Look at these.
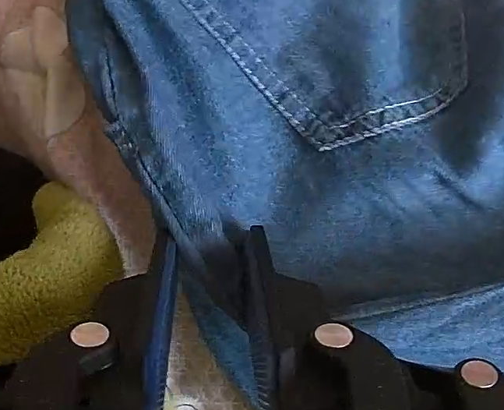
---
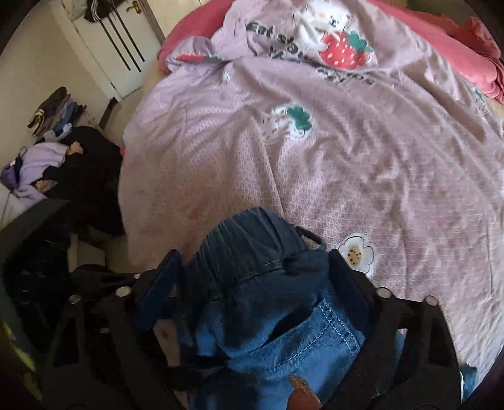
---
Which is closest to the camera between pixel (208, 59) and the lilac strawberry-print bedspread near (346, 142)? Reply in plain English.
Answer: the lilac strawberry-print bedspread near (346, 142)
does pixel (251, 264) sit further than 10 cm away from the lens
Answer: No
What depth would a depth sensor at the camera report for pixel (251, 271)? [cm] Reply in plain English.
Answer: Somewhere near 7.3 cm.
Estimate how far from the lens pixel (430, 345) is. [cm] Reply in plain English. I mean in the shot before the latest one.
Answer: The camera is 11.9 cm from pixel (430, 345).
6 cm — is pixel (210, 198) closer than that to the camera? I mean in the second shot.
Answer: No
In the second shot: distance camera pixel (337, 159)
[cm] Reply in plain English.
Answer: 16.0 cm, roughly.
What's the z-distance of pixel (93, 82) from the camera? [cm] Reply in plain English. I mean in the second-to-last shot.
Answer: Maybe 13.7 cm.
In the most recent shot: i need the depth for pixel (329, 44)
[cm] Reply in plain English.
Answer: That's 19.6 cm.
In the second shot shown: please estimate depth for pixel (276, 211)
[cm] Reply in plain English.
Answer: About 13.6 cm from the camera.
